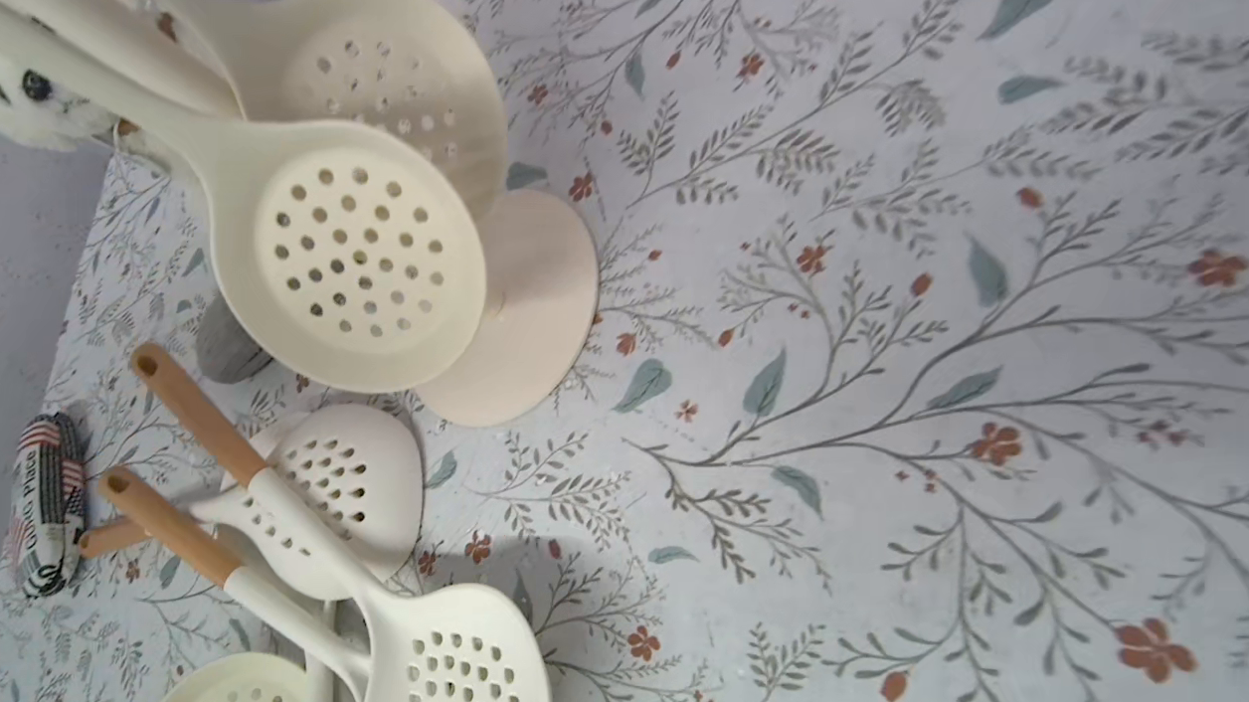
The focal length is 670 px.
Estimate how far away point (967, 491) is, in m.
0.260
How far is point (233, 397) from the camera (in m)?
0.517
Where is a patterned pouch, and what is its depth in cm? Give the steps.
Location: (47, 509)
Edge pixels: (40, 595), (56, 413)
Size in the image = √((56 - 40)² + (595 - 413)²) = 183 px
Physical size ≈ 15.7 cm
Depth = focal length × physical size / size in the image = 670 × 15.7 / 183 = 57.5 cm
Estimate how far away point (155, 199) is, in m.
0.667
